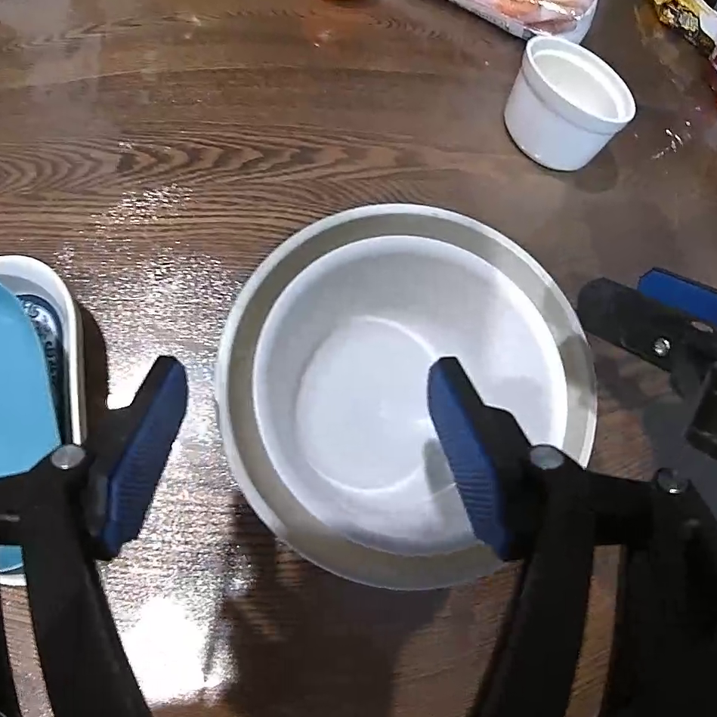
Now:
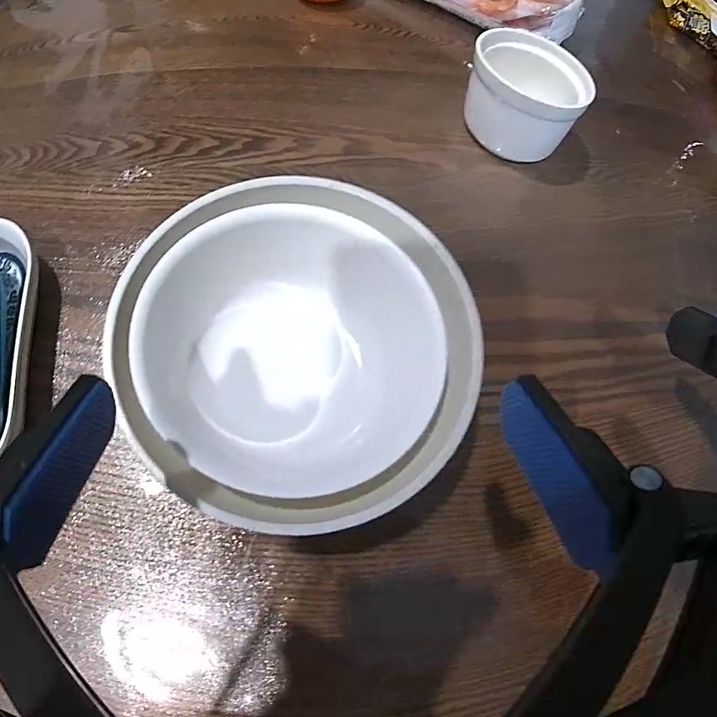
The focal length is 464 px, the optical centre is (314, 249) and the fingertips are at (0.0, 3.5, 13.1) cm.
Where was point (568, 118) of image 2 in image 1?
[612, 131]
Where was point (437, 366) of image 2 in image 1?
[557, 394]
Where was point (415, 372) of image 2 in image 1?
[528, 399]
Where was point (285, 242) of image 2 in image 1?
[395, 275]
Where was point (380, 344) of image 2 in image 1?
[484, 371]
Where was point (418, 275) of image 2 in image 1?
[528, 303]
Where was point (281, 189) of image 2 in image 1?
[383, 219]
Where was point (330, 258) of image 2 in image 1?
[437, 289]
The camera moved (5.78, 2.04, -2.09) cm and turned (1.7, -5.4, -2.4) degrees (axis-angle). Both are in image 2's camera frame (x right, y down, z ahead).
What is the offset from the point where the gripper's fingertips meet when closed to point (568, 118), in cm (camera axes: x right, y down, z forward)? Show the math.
Match in image 1: (612, 131)
Lens distortion: too large to triangulate
Depth by eye ≈ 24.4 cm
Right of the camera ≈ 15.4 cm
Down from the camera ≈ -8.0 cm
Offset = (right, down, depth) − fingertips = (15.4, -8.0, 24.4) − (0.0, 3.5, 13.1) = (15.4, -11.5, 11.3) cm
Would the fingertips close on that exact spot? no
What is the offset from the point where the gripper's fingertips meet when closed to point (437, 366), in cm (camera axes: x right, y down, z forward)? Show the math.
Match in image 1: (557, 394)
Lens distortion: too large to triangulate
Depth by eye ≈ 16.1 cm
Right of the camera ≈ 4.4 cm
Down from the camera ≈ 4.2 cm
Offset = (right, down, depth) − fingertips = (4.4, 4.2, 16.1) − (0.0, 3.5, 13.1) = (4.4, 0.7, 3.0) cm
Would the fingertips close on that exact spot? no
